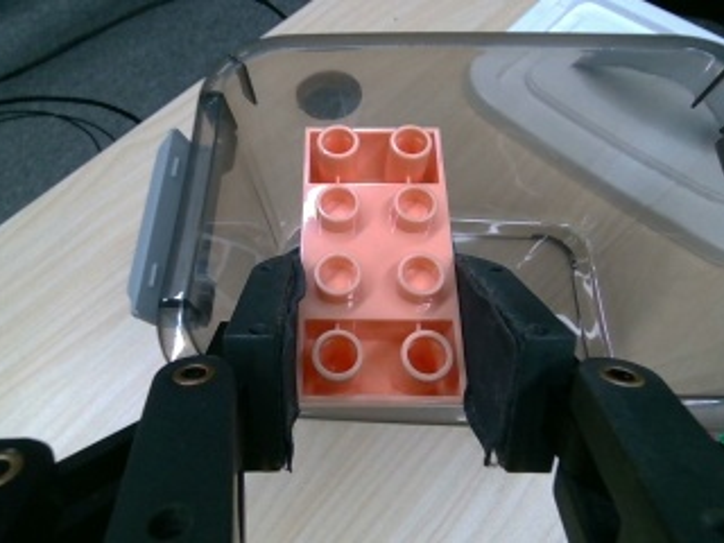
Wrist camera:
Query: Not the pixel distance, the real one: how far is the spot at (442, 302) from the spot at (256, 374)? No need to be exact.
Result: 2 in.
Query: Is the spot at (256, 374) farther from the camera than the spot at (229, 290), or is it the other way around?
Result: The spot at (229, 290).
Query: What's the camera depth reading for the spot at (107, 71)? No need to be exact.
Result: 49 in.
Query: How far off is the spot at (213, 492) from whoever took this picture? No need to be exact.
Result: 2 in.
Query: From this vantage point, how far off is the spot at (442, 302)? No need to be exact.
Result: 5 in.
Query: What distance separates the spot at (345, 200) from the camera? No need to be exact.
Result: 5 in.
Query: Is it more than 2.5 in from the camera to the spot at (302, 302)?
Result: Yes.
Query: Roughly how far is the spot at (229, 290) from the spot at (345, 200) in the actual scene? No need to be exact.
Result: 4 in.
